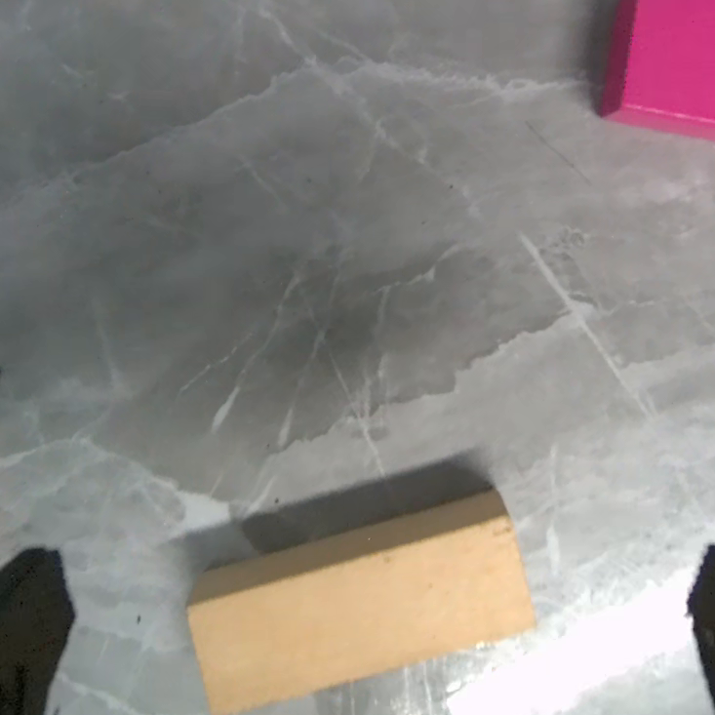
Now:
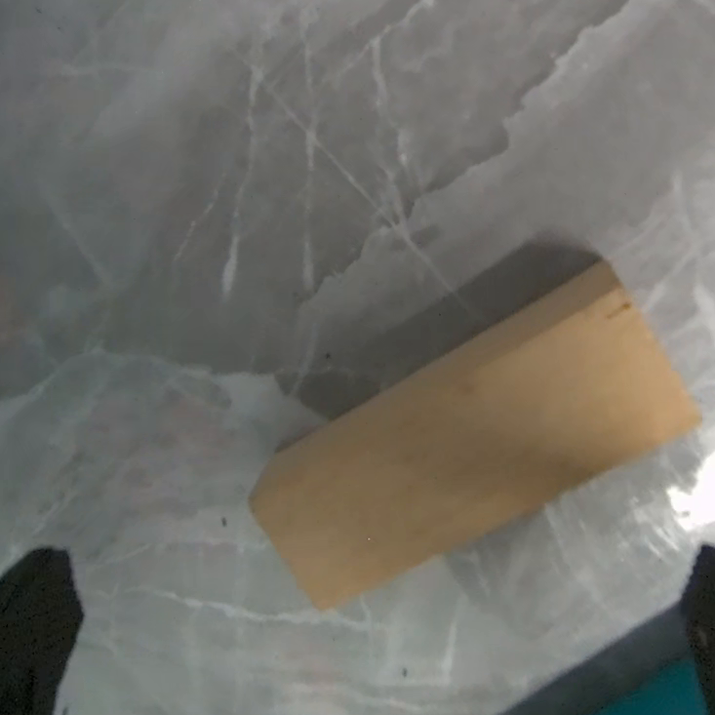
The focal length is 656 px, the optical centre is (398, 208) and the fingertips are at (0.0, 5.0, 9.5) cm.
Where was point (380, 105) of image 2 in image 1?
[376, 332]
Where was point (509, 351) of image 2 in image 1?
[423, 540]
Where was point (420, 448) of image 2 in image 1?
[336, 596]
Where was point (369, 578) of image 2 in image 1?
[262, 697]
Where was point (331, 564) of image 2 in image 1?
[236, 676]
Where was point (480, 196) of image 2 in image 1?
[425, 417]
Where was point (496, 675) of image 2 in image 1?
out of view
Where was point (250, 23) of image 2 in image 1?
[304, 243]
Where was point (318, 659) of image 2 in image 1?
out of view
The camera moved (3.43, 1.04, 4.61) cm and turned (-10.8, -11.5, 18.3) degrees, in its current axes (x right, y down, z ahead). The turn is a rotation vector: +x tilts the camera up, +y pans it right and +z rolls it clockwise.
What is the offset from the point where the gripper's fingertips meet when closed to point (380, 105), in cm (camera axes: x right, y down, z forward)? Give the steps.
In image 1: (376, 332)
Lens distortion: small
With the camera's turn undone = (376, 332) rotated by (10.8, 11.5, -18.3) degrees = (527, 189)
Parallax in x = 527 - 380 = 147 px
Pixels from centre = 527 - 398 = 129 px
Depth = (focal length · move right - pixels from centre · move ahead) / parallax = (656 · 3.43 - 129 · 4.61) / 147 = (2250.08 - 594.69) / 147 = 1655.39 / 147 = 11.3 cm
Right of the camera = (x - centre x) · depth / focal length = (380 - 398) · 11.3 / 656 = -0.3 cm
Down from the camera = (y - centre y) · depth / focal length = (105 - 208) · 11.3 / 656 = -1.8 cm
From the fingertips = (right, down, depth) - fingertips = (-0.3, -1.8, 11.3) - (0.0, 5.0, 9.5) = (-0.3, -6.8, 1.8) cm
Between the fingers? no
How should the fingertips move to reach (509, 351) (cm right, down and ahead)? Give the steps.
In image 1: (423, 540)
Lens distortion: small
With the camera's turn undone = (423, 540) rotated by (10.8, 11.5, -18.3) degrees = (632, 365)
Parallax in x = 632 - 509 = 123 px
Pixels from centre = 632 - 398 = 234 px
Depth = (focal length · move right - pixels from centre · move ahead) / parallax = (656 · 3.43 - 234 · 4.61) / 123 = (2250.08 - 1078.74) / 123 = 1171.34 / 123 = 9.5 cm
Right of the camera ≈ 1.6 cm
Down from the camera ≈ 1.9 cm
From the fingertips = (right, down, depth) - fingertips = (1.6, 1.9, 9.5) - (0.0, 5.0, 9.5) = (1.6, -3.1, 0.0) cm
Between the fingers? no
